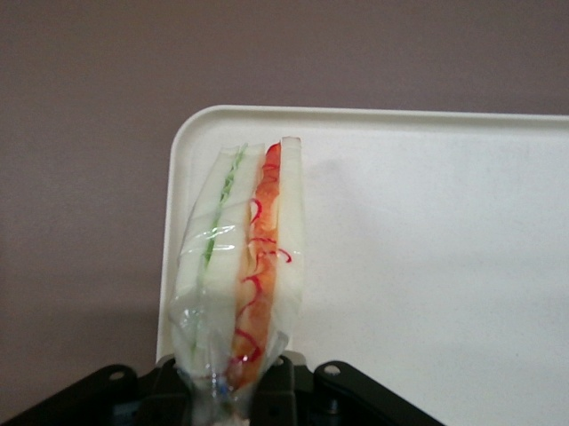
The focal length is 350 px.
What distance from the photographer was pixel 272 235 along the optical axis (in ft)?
0.410

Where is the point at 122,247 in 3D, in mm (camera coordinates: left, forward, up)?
(111, 233, -20)

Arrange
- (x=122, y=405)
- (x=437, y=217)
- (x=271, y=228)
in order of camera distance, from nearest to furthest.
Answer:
(x=122, y=405) < (x=271, y=228) < (x=437, y=217)

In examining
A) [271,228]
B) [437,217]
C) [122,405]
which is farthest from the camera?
[437,217]

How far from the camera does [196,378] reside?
0.100 m

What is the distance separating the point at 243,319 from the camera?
0.108 metres

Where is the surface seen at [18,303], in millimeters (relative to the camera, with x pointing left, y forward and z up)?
(182, 232, -58)

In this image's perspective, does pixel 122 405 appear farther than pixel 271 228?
No

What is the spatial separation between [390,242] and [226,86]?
0.155 meters

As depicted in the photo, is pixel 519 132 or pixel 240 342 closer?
pixel 240 342

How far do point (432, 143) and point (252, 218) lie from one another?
0.157 meters

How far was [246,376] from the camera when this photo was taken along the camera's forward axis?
0.330ft

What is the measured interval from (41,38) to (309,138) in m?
0.208

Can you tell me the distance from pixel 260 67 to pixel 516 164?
184 millimetres

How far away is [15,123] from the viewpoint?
244mm

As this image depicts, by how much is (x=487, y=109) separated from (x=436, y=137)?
4.0 centimetres

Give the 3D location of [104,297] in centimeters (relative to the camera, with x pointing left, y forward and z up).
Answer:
(12.2, 23.0, -5.4)

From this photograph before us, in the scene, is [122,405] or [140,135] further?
[140,135]

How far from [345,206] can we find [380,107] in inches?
2.84

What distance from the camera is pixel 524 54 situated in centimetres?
23.2

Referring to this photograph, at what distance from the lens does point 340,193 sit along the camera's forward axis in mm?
227

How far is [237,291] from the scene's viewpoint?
0.112 metres

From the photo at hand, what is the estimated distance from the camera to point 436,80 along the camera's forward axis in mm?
233
